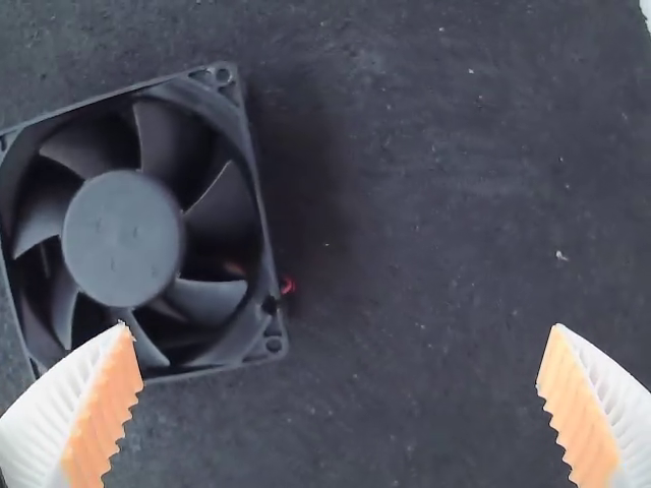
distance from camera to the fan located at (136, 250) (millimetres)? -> 155 millimetres from the camera.
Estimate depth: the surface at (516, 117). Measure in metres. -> 0.19 metres, roughly.
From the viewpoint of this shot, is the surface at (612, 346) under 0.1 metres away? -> no
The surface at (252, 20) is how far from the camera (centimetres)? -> Looks like 18 centimetres.
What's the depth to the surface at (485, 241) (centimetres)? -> 20 centimetres.
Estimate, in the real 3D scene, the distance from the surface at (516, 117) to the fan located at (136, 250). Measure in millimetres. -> Estimated: 141 millimetres.
